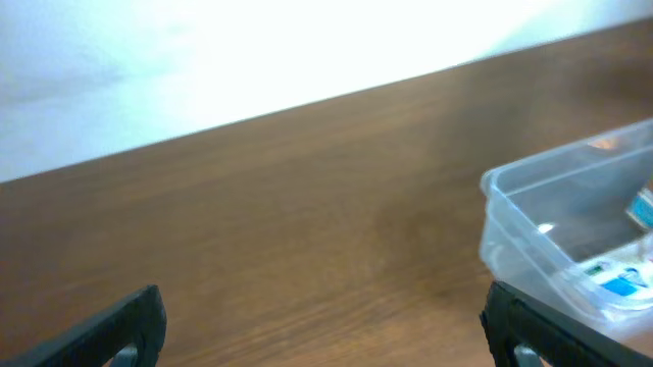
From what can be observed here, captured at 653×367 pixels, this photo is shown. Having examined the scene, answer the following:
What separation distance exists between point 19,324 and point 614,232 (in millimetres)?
617

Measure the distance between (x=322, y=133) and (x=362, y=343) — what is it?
0.33 m

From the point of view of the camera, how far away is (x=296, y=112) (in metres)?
0.58

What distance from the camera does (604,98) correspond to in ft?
1.61

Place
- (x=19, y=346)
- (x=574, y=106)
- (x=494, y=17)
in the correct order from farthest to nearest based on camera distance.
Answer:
(x=494, y=17), (x=574, y=106), (x=19, y=346)

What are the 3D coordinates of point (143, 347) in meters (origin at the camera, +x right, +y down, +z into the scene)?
(-0.048, 0.042, 0.085)

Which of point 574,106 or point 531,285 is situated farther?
point 574,106

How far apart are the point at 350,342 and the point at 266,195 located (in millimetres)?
220

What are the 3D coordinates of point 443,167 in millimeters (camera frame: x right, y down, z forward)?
(150, -22, 431)

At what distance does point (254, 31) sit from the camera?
0.51 meters

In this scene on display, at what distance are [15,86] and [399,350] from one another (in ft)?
2.01

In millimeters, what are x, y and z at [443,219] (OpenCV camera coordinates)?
(128, 39, 368)

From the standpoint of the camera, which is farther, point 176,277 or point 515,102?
point 515,102

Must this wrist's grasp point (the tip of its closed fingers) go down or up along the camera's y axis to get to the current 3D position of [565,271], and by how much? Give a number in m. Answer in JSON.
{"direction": "down", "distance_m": 0.025}

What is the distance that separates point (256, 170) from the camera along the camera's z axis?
0.48m

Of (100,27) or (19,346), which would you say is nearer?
(19,346)

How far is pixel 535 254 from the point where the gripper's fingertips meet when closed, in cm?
21.9

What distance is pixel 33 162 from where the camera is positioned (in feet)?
1.79

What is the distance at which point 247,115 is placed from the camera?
593 millimetres

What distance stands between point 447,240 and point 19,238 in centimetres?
55.1

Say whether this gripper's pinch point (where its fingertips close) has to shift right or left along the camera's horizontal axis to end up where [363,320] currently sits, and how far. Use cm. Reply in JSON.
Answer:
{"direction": "right", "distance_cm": 3.3}

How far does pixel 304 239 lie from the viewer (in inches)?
14.80

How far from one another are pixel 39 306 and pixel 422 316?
15.96 inches

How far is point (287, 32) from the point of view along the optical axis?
1.722 ft

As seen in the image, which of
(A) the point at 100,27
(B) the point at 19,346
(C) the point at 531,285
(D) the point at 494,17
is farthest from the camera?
(D) the point at 494,17

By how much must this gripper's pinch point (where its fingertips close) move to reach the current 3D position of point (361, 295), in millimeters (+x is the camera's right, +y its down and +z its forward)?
(33, 73, 222)

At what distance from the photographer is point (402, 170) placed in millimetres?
437
